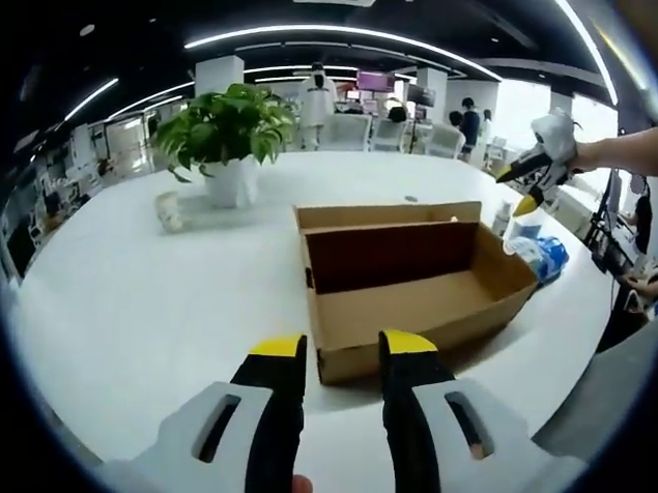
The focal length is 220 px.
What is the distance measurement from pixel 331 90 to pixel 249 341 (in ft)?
9.15

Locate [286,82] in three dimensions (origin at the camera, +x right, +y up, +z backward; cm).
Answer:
(-130.8, 478.7, -504.1)

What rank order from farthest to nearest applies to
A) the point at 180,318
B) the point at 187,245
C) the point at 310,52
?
the point at 310,52 → the point at 187,245 → the point at 180,318

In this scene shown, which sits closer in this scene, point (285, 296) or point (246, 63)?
point (285, 296)

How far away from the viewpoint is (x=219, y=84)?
11.807 ft

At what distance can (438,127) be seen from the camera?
7.684ft

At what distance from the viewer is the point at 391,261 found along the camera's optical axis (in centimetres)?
30.5

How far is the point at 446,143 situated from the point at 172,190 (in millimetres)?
3041

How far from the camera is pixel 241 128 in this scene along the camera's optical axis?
0.39m

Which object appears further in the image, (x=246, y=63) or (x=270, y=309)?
(x=246, y=63)

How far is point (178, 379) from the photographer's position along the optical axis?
178mm

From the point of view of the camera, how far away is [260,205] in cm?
52.0

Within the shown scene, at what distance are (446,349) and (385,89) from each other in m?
3.58

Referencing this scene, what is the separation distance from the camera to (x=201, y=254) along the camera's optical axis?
0.37 m

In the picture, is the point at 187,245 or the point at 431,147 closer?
the point at 187,245

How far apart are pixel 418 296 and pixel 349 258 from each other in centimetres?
11.6

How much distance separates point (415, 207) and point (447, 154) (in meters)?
2.77

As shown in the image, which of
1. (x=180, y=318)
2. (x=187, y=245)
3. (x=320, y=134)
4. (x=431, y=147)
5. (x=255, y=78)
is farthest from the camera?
(x=255, y=78)

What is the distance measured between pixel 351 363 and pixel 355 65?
7.30m

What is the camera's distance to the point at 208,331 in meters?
0.24

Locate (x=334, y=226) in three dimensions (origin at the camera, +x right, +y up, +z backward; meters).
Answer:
(0.010, 0.039, -0.423)

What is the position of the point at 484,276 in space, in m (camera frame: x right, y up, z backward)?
(0.259, -0.052, -0.299)

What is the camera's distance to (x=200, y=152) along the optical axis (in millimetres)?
385
